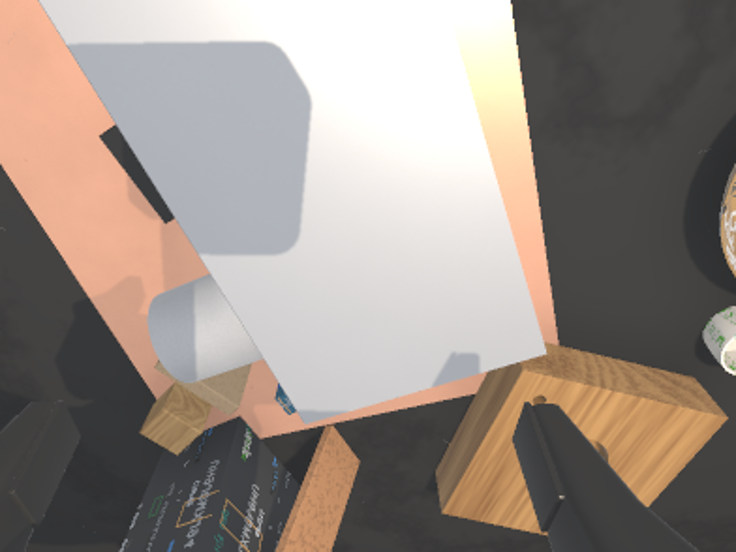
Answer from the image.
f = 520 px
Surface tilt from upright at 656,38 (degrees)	90
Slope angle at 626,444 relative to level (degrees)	0
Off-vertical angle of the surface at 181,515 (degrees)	0
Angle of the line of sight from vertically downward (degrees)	28
